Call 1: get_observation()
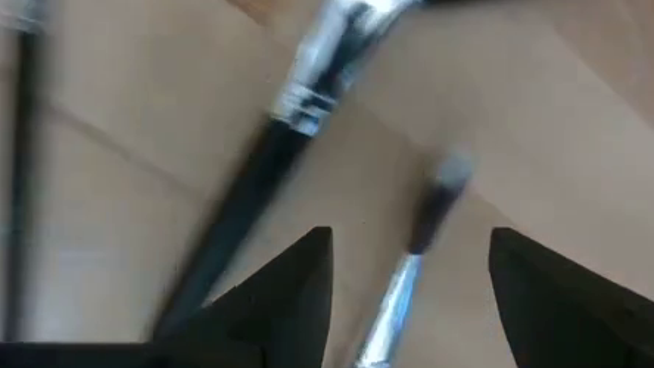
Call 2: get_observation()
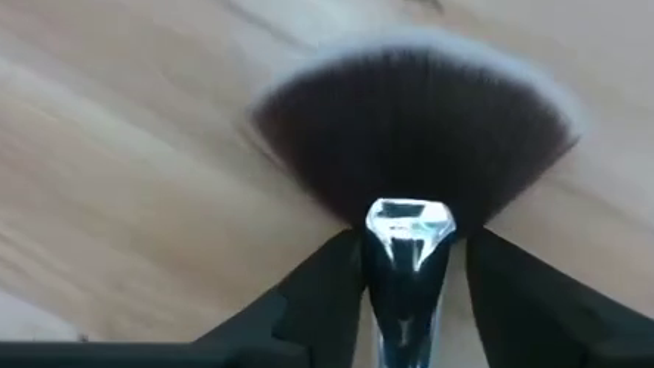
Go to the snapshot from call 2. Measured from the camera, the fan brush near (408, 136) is 4.1 in away.
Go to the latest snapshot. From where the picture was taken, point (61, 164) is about 4.3 in away.
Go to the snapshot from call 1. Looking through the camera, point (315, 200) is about 5.1 in away.
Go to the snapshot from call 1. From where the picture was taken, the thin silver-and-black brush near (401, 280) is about 5.5 in away.
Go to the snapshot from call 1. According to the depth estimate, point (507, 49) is 4.5 in from the camera.
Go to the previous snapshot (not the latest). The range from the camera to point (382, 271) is 5.5 in.
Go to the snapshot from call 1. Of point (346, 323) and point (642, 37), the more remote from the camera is point (346, 323).
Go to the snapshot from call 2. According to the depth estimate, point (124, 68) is 4.3 in from the camera.
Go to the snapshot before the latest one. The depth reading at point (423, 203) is 5.2 in.
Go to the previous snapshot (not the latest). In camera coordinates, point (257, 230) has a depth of 5.2 in.
